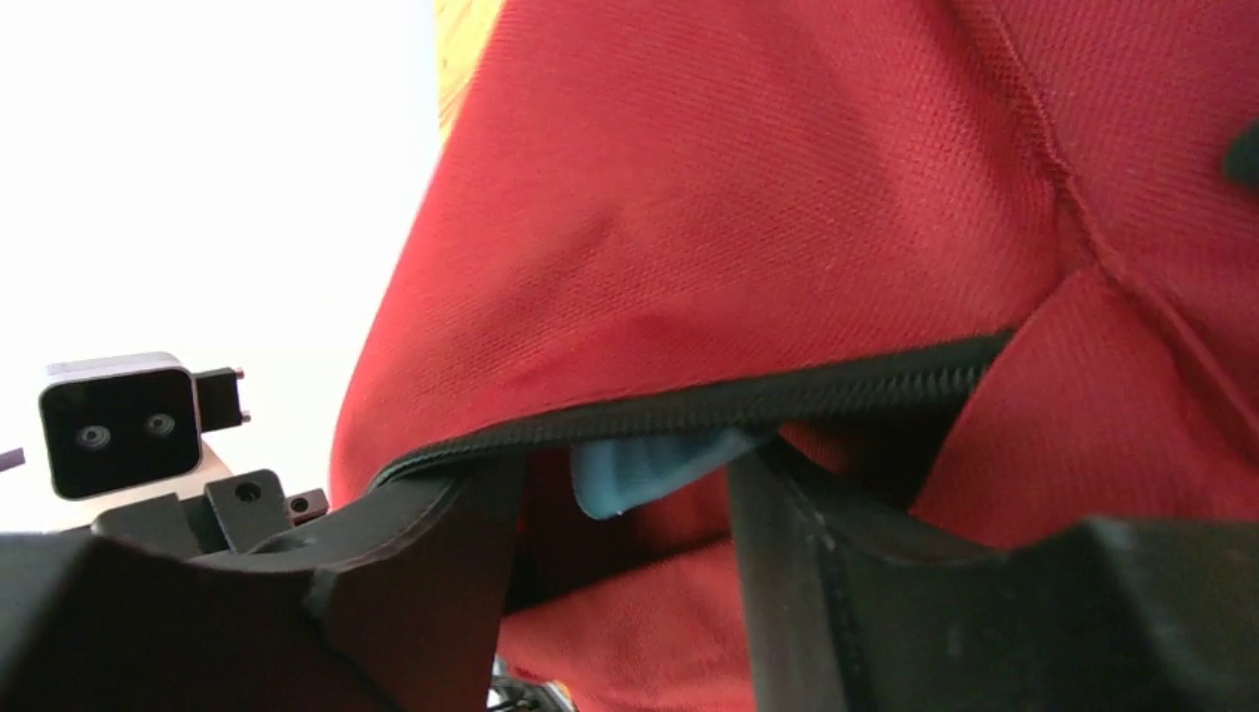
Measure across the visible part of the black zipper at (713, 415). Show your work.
Actual size ≈ 9.7 cm
Edge pixels: (377, 474), (986, 369)
Apparent size = √((986 − 377)² + (474 − 369)²) = 618 px
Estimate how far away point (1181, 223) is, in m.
0.09
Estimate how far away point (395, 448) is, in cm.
12.2
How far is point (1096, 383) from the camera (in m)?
0.09
